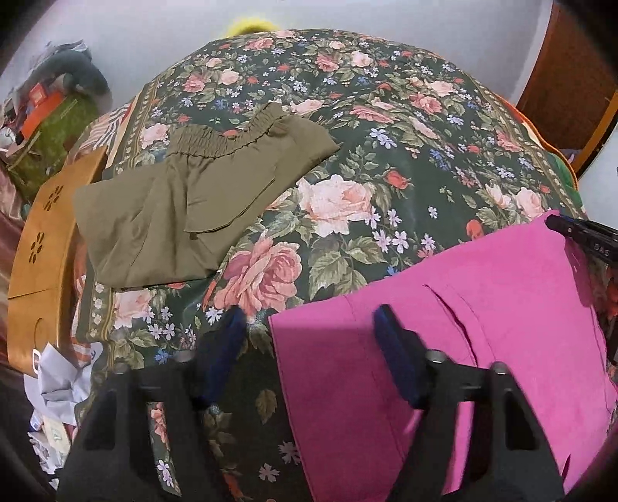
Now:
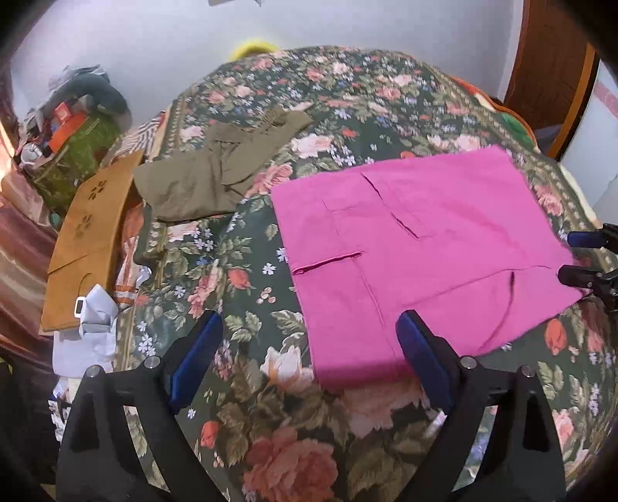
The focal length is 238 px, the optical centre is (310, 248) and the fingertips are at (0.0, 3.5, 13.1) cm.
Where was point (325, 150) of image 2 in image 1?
[362, 218]
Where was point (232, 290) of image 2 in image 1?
out of view
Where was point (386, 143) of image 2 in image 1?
[448, 203]
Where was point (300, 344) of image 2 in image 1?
out of view
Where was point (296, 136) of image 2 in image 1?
[307, 175]
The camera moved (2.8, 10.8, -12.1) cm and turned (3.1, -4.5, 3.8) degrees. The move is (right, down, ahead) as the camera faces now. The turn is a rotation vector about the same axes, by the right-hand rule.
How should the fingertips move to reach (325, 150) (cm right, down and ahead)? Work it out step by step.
In image 1: (362, 218)
Lens distortion: too large to triangulate
Estimated depth: about 27.8 cm
Right of the camera: about 1.9 cm
Down from the camera: about -12.3 cm
From the fingertips = (right, down, depth) - fingertips = (1.9, -12.3, 27.8) - (0.0, 3.5, 13.1) = (1.9, -15.8, 14.7) cm
Between the fingers? no
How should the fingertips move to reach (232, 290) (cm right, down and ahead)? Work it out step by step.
In image 1: out of view, so can't triangulate
Estimated depth: about 18.0 cm
Right of the camera: about -6.2 cm
Down from the camera: about 3.3 cm
From the fingertips = (right, down, depth) - fingertips = (-6.2, 3.3, 18.0) - (0.0, 3.5, 13.1) = (-6.2, -0.2, 4.9) cm
Between the fingers? no
